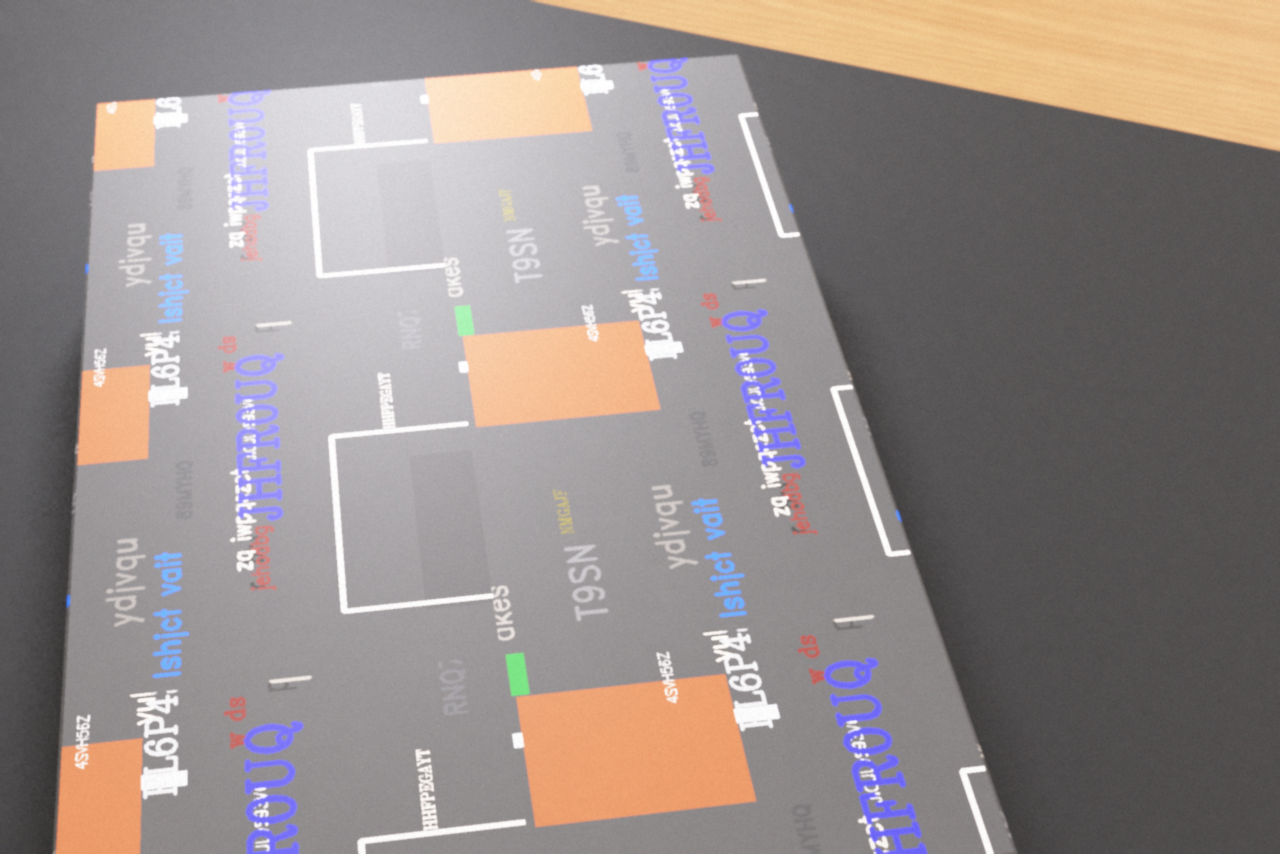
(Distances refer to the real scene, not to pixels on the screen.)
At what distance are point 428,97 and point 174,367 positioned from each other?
0.133 meters

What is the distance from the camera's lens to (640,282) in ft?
1.877

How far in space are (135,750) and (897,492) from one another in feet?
0.741

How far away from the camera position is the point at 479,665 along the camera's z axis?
472 mm

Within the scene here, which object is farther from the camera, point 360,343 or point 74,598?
point 360,343

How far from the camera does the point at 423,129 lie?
0.625 m

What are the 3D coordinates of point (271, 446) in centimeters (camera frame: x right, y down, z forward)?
(-8.7, 0.5, 52.4)

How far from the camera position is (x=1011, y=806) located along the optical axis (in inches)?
20.20

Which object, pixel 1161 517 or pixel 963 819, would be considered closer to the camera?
pixel 963 819

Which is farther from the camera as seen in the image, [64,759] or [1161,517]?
[1161,517]

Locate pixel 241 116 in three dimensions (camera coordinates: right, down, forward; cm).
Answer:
(-11.2, -8.8, 62.9)

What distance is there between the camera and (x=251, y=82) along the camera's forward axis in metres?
0.743

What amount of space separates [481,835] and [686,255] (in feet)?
0.639

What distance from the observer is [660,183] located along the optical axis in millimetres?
605

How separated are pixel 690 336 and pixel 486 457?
0.066 metres

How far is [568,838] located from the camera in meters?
0.437

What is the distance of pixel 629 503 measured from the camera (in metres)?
0.510

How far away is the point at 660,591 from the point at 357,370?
0.345 ft

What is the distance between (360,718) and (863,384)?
21.8cm

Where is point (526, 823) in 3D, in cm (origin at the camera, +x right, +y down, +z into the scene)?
(-2.2, 7.8, 44.0)

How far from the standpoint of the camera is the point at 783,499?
51.1cm

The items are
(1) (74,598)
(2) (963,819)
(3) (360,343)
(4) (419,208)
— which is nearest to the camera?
(2) (963,819)

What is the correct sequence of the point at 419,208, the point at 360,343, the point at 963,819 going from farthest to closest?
1. the point at 419,208
2. the point at 360,343
3. the point at 963,819
